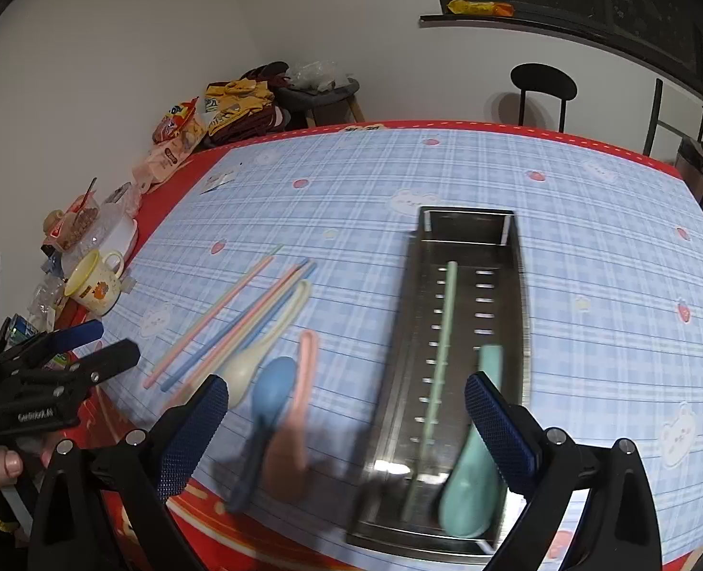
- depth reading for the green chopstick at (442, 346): 8.9 inches
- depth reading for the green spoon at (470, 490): 5.9 inches
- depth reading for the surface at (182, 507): 7.0 inches
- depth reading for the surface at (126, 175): 25.8 inches
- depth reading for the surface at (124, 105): 22.4 inches
